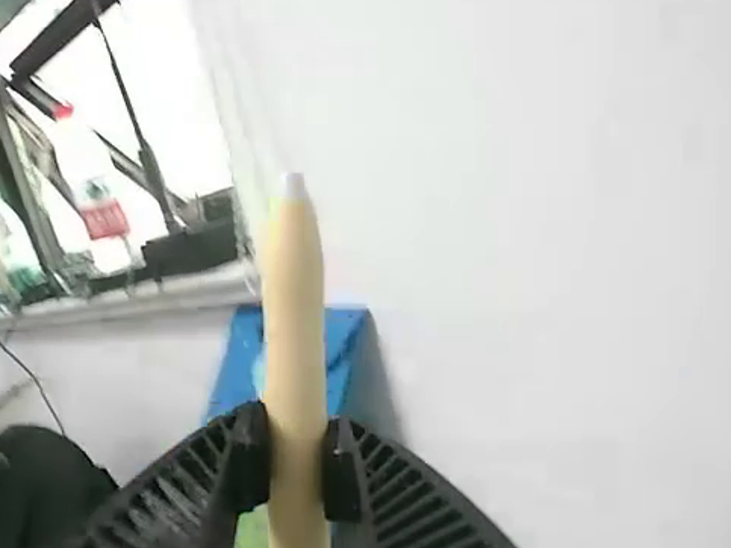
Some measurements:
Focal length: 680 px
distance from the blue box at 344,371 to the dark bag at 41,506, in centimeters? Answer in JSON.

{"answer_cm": 47.5}

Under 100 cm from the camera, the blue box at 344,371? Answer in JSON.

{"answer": true}

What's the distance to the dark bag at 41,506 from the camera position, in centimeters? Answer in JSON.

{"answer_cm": 80.4}

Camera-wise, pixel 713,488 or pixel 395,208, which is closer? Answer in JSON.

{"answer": "pixel 713,488"}

